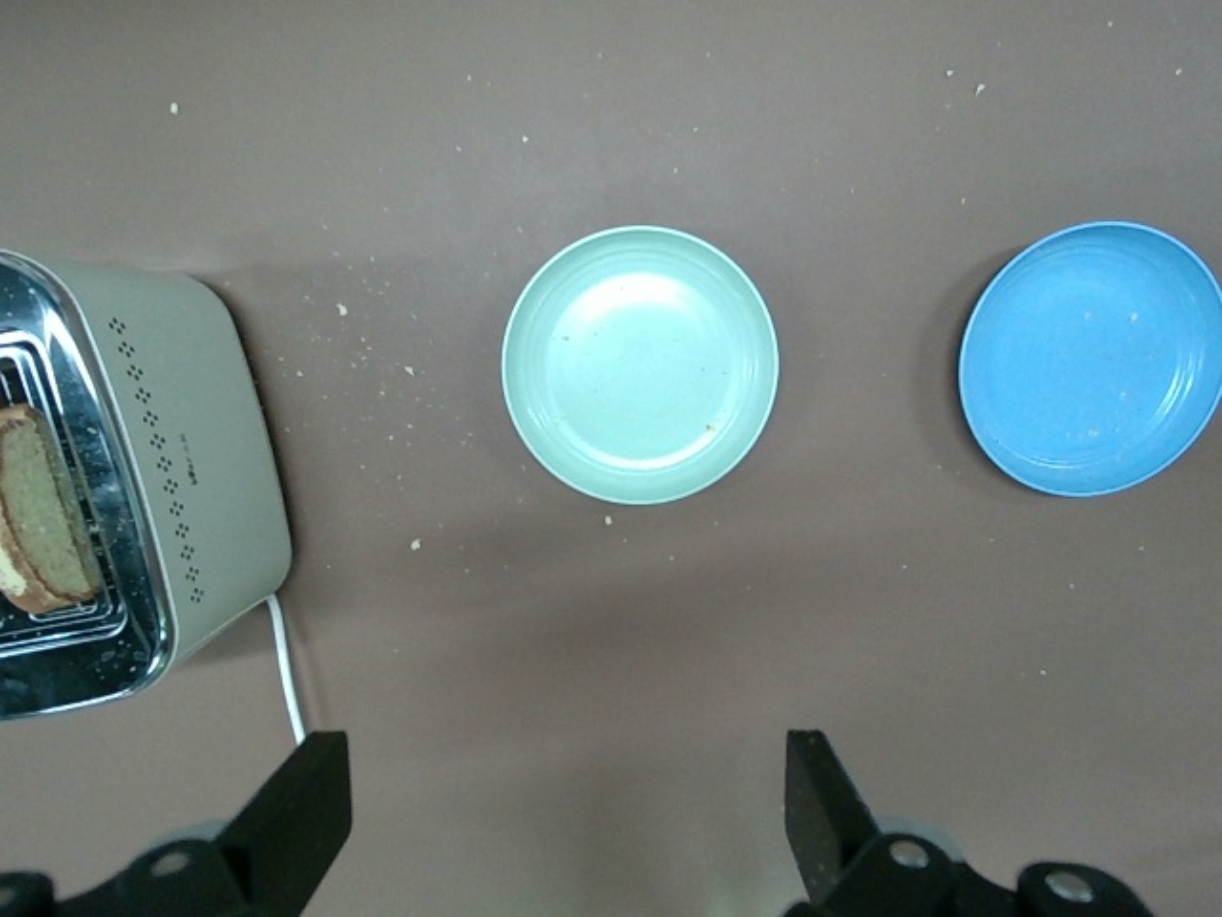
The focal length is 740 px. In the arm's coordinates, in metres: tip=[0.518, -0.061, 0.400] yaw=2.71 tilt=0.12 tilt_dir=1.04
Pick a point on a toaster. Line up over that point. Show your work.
Toaster: pixel (128, 358)
Going straight down, the gripper lands at: (609, 440)
Gap right in the image ≈ -0.258 m
Gap up in the image ≈ 0.076 m
Image right, in the arm's axes = (cos(yaw), sin(yaw)) = (cos(2.71), sin(2.71)) = (-0.908, 0.418)
Image up, in the arm's axes = (-sin(yaw), cos(yaw)) = (-0.418, -0.908)
Move = gap right × image right + gap up × image up = -0.258 × (-0.908, 0.418) + 0.076 × (-0.418, -0.908) = (0.202, -0.177) m
Goal = tip + move = (0.518, -0.061) + (0.202, -0.177) = (0.720, -0.238) m
Distance to move = √(0.202² + (-0.177)²) = 0.269 m
Already lined up (within 0.02 m)? 0.269 ≥ 0.02, so no
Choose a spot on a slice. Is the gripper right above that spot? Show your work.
Slice: pixel (48, 564)
Going straight down, the gripper lands at: (609, 440)
Gap right in the image ≈ -0.276 m
Gap up in the image ≈ -0.022 m
Image right, in the arm's axes = (cos(yaw), sin(yaw)) = (cos(2.71), sin(2.71)) = (-0.908, 0.418)
Image up, in the arm's axes = (-sin(yaw), cos(yaw)) = (-0.418, -0.908)
Move = gap right × image right + gap up × image up = -0.276 × (-0.908, 0.418) + (-0.022) × (-0.418, -0.908) = (0.260, -0.095) m
Goal = tip + move = (0.518, -0.061) + (0.260, -0.095) = (0.778, -0.156) m
Distance to move = √(0.260² + (-0.095)²) = 0.277 m
Lined up (within 0.02 m)? 0.277 ≥ 0.02, so no
